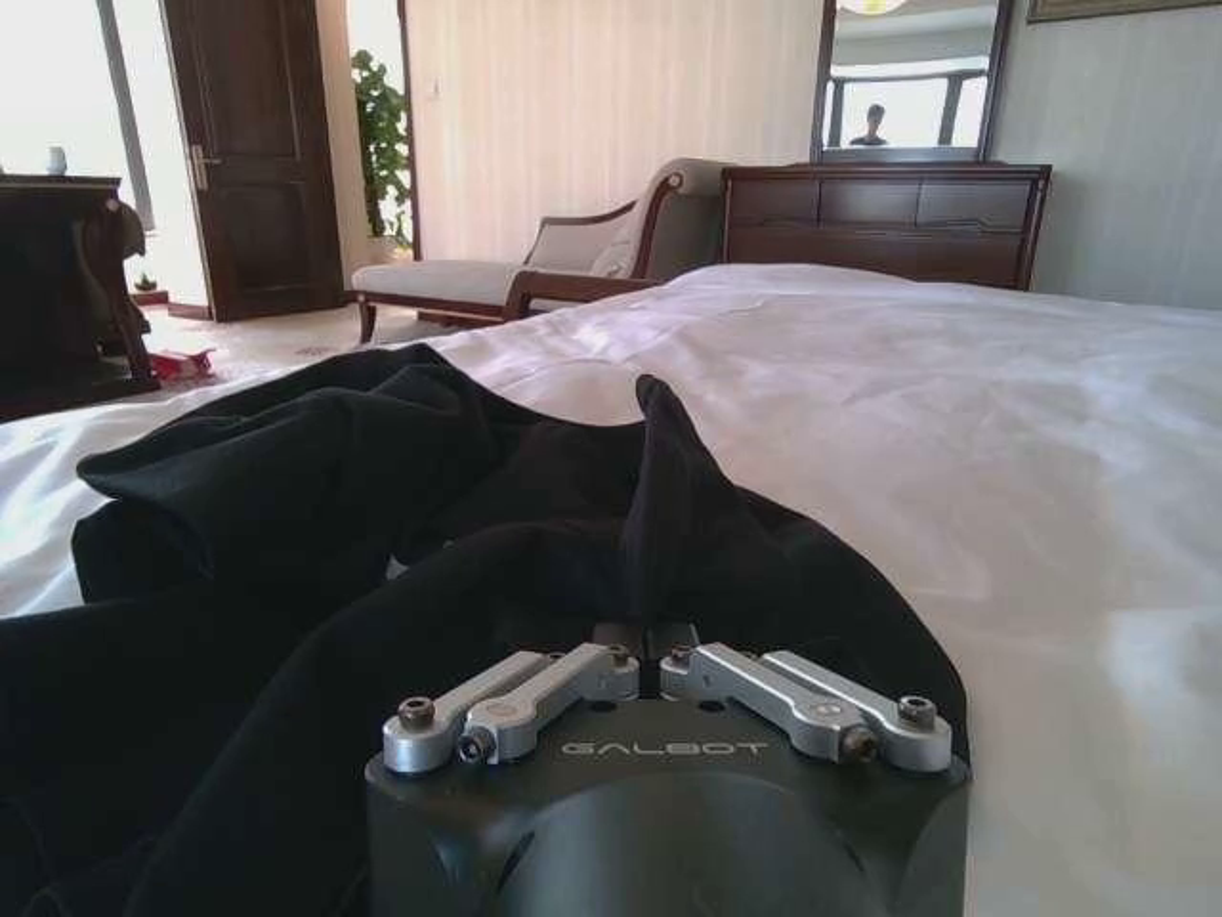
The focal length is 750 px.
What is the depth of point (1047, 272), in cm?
296.0
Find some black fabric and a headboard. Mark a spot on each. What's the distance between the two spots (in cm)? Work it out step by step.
Black fabric: at (252, 530), depth ≈ 22.6 cm
Headboard: at (930, 220), depth ≈ 268.6 cm
Difference across the image ≈ 157.2 cm
Depth difference = 268.6 - 22.6 = 246.0 cm
Total distance = sqrt(difference across the image^2 + depth difference^2) = sqrt(157.2^2 + 246.0^2) = 291.9 cm
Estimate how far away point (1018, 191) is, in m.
2.530
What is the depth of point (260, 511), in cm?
22.8
